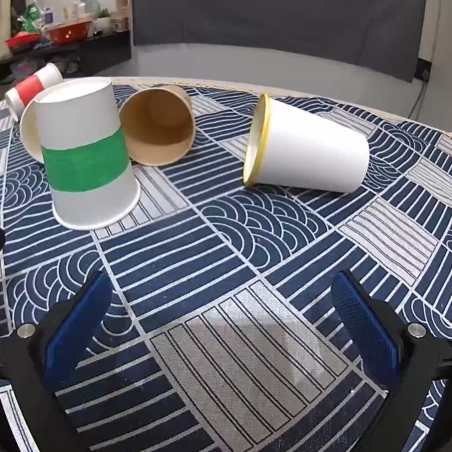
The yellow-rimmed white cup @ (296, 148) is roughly 2.2 inches across.
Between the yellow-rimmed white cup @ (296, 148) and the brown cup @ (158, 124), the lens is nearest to the yellow-rimmed white cup.
